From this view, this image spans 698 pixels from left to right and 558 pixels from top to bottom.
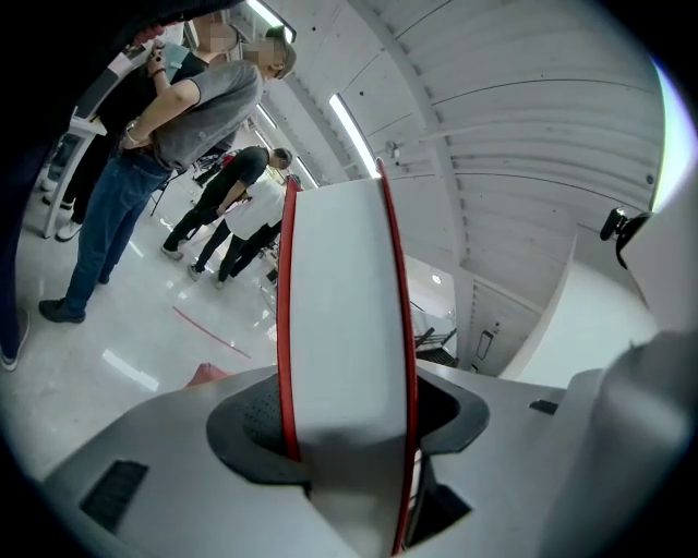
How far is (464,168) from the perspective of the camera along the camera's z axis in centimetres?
126.3

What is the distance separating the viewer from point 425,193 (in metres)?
1.963

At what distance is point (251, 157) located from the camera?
120.0 cm

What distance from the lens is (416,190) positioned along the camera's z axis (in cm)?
206.4

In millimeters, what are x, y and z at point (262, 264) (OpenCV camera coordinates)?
(-2326, -452, 4184)

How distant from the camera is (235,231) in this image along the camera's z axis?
1.477 metres

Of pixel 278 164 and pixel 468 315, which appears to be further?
pixel 468 315

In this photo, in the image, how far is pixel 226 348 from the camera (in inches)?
51.65

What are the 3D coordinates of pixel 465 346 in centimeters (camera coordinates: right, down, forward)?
(302.4, 168.5, 355.3)

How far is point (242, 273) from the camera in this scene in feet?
9.020

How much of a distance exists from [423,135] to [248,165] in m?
1.683

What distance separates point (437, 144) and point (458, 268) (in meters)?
1.619

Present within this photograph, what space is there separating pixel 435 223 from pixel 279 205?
2136mm

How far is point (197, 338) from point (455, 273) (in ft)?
10.339

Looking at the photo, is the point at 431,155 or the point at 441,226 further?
the point at 441,226

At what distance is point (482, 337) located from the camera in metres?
2.239

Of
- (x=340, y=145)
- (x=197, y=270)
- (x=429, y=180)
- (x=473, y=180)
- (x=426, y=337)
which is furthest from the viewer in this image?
(x=426, y=337)
